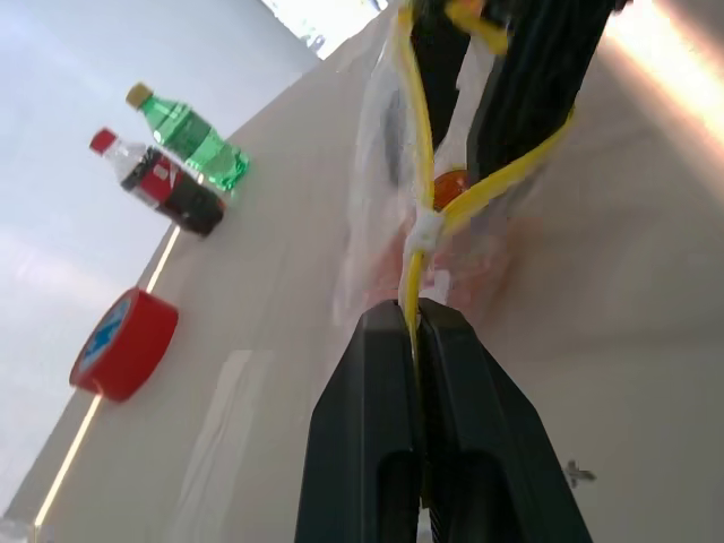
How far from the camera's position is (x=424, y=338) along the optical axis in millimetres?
78

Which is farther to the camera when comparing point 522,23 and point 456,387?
point 522,23

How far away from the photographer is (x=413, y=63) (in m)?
0.123

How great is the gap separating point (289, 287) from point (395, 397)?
10.24 inches

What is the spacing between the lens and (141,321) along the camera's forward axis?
425mm

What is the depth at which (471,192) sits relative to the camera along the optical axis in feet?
0.317

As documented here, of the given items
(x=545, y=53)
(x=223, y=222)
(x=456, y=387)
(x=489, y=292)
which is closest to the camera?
(x=456, y=387)

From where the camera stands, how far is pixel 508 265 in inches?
6.96

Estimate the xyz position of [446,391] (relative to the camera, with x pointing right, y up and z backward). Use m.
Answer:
(0.012, -0.017, -0.065)

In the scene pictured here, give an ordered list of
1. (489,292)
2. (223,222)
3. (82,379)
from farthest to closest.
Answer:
(223,222), (82,379), (489,292)

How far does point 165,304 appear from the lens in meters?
0.462

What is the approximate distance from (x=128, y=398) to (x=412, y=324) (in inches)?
16.79

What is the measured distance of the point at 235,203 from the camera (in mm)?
541

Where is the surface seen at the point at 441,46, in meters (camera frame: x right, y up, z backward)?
(0.028, 0.080, -0.156)

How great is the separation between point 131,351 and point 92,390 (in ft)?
0.183

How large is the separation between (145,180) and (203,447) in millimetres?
328

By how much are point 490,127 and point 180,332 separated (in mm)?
387

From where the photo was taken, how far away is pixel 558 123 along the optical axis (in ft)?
0.387

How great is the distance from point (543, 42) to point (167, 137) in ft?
1.697

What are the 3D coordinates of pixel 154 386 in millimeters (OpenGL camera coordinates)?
(-185, -102, -396)

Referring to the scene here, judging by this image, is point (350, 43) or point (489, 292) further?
point (350, 43)

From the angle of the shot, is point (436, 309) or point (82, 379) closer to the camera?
point (436, 309)

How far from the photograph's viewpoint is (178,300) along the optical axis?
0.486 meters
